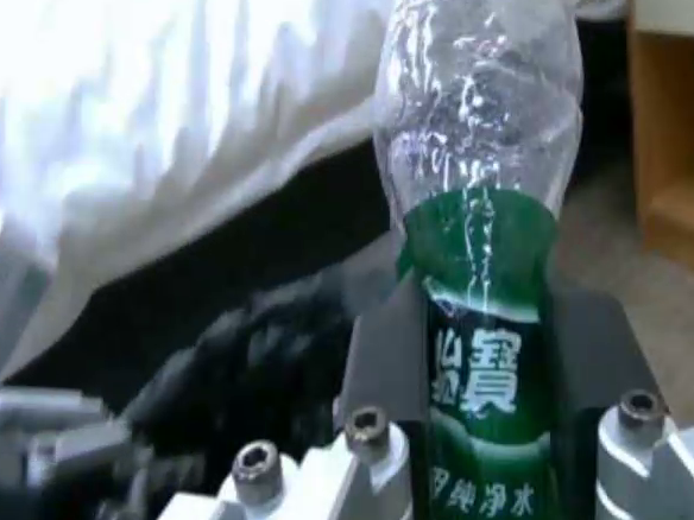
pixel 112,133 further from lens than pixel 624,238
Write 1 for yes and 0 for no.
0
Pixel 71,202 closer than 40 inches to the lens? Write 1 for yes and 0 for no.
1
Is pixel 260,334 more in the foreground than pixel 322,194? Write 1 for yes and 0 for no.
1
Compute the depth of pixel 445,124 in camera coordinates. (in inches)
5
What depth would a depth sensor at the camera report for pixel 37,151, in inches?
20
